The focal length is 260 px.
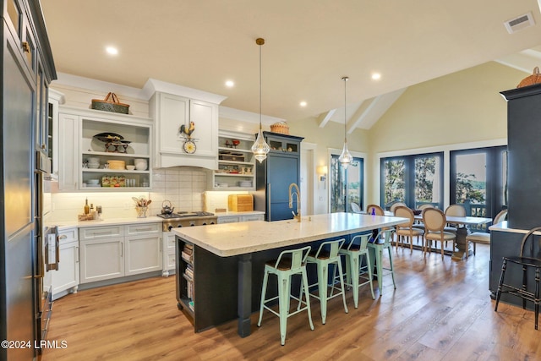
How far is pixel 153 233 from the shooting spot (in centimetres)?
384

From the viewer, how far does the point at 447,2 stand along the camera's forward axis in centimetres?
225

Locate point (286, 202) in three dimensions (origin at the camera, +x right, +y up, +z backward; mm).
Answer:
(325, -457, -5484)

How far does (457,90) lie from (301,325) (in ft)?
23.2

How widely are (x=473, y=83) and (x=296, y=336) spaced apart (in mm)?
7229

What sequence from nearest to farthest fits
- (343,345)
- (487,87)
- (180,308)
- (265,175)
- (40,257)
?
(40,257)
(343,345)
(180,308)
(265,175)
(487,87)

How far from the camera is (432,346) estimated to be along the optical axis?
7.25 feet

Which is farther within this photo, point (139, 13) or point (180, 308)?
point (180, 308)

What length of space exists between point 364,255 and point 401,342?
60.9 inches

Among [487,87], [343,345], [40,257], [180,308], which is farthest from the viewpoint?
[487,87]

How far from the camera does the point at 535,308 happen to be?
8.29 feet

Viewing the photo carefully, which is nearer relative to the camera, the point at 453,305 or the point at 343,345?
the point at 343,345

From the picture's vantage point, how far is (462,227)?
5.21m

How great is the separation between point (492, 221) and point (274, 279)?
16.7 feet

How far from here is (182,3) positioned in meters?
2.27

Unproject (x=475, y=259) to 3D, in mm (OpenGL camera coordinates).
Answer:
(3744, -1451, -4820)

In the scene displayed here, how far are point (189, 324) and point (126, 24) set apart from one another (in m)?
2.97

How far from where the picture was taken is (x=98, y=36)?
9.00ft

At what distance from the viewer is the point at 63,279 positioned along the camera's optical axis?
3.14 metres

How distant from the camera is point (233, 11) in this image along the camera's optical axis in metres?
2.37

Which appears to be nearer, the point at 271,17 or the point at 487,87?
the point at 271,17

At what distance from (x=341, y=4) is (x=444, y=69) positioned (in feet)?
6.96

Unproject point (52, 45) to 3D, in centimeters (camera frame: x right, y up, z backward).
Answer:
(-236, 147, -286)
